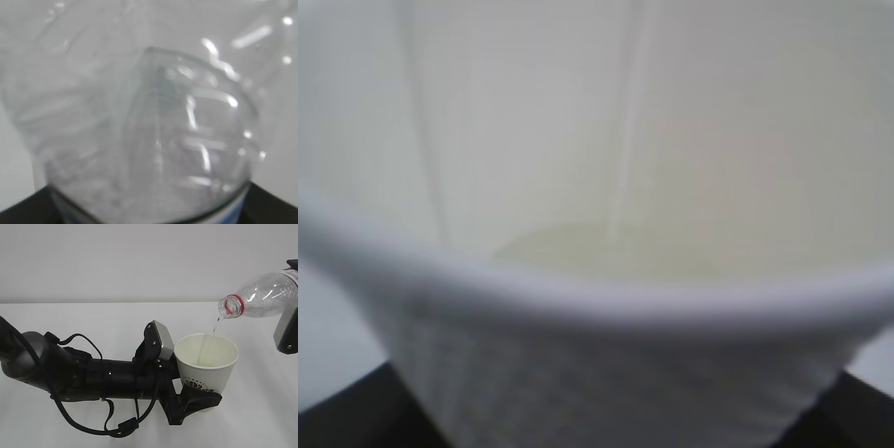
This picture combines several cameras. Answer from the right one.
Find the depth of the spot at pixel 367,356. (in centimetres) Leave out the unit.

20.9

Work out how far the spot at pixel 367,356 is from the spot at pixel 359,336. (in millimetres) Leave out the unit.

13

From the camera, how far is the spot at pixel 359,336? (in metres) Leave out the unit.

0.217

